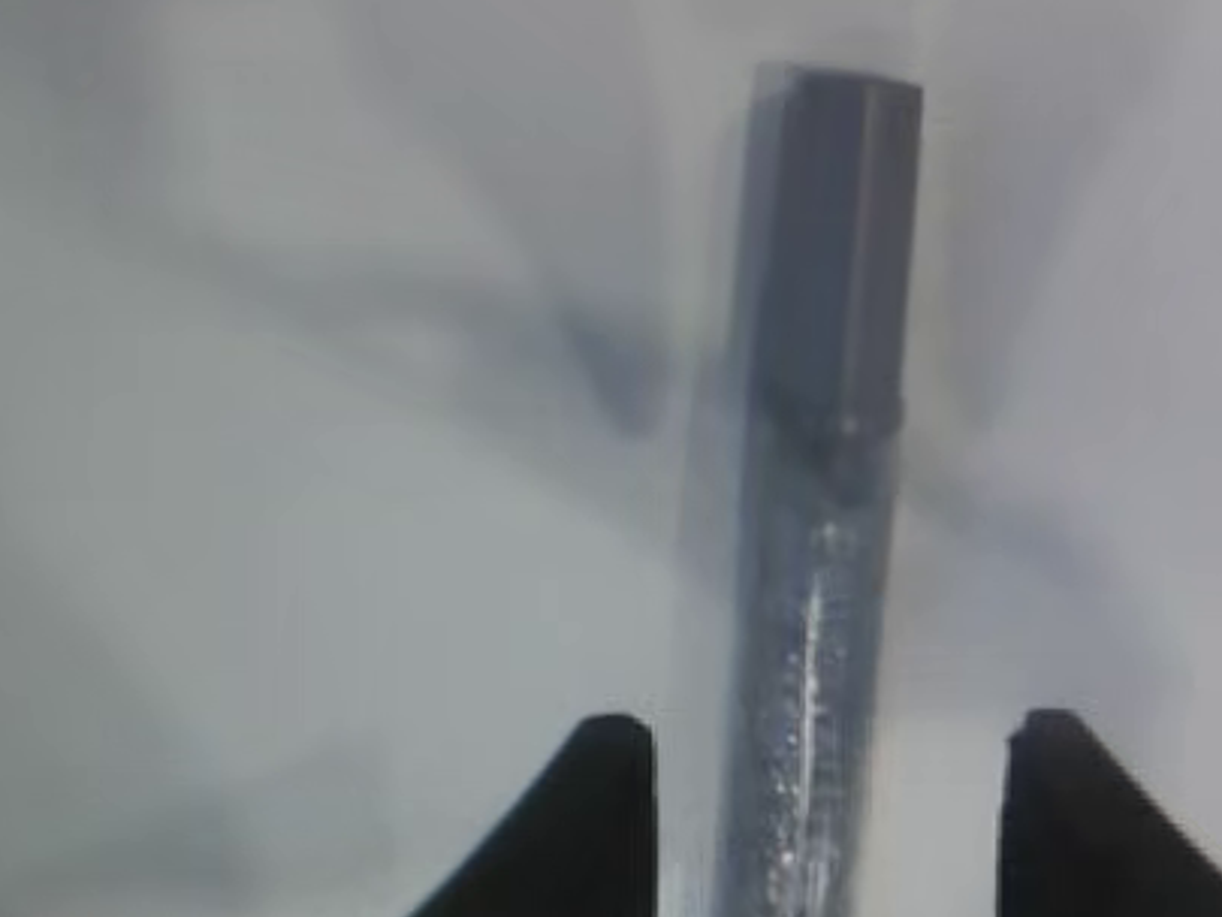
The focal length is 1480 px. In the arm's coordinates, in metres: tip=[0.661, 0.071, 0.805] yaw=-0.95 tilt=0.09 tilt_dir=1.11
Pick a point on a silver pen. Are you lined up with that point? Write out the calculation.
Silver pen: pixel (816, 752)
Going straight down, the gripper lands at: (839, 658)
Gap right in the image ≈ -0.002 m
Gap up in the image ≈ -0.011 m
Image right, in the arm's axes = (cos(yaw), sin(yaw)) = (cos(-0.95), sin(-0.95)) = (0.582, -0.813)
Image up, in the arm's axes = (-sin(yaw), cos(yaw)) = (0.813, 0.582)
Move = gap right × image right + gap up × image up = -0.002 × (0.582, -0.813) + (-0.011) × (0.813, 0.582) = (-0.010, -0.005) m
Goal = tip + move = (0.661, 0.071) + (-0.010, -0.005) = (0.651, 0.066) m
Length of the move = √((-0.010)² + (-0.005)²) = 0.011 m
Lined up (within 0.02 m)? 0.011 < 0.02, so yes
